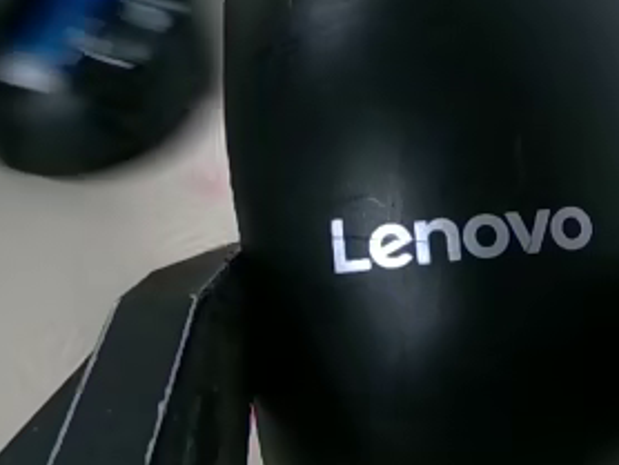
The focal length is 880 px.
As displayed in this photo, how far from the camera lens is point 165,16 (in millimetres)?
192

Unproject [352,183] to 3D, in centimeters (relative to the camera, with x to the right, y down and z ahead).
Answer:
(0.4, -0.5, 8.6)

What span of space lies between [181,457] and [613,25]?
0.065 meters

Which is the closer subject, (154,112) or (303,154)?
(303,154)

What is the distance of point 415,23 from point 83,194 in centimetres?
12.1

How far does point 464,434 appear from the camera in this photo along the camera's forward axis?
81 millimetres

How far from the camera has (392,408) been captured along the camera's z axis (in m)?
0.082

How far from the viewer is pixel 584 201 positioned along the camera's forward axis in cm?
8.4

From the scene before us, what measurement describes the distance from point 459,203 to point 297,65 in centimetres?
2.4

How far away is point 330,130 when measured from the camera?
3.48 inches

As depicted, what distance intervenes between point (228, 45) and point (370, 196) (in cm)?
3.3

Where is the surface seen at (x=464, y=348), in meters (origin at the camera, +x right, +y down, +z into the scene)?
(0.014, 0.011, 0.081)

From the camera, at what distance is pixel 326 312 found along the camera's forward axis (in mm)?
85

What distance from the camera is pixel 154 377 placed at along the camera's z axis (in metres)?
0.065

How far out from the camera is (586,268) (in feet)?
0.272

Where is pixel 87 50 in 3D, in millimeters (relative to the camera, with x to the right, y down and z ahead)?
(-47, -39, 185)

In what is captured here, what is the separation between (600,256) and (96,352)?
48mm

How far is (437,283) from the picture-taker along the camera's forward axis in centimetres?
8.2

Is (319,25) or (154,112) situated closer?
(319,25)

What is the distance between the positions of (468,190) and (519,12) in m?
0.021
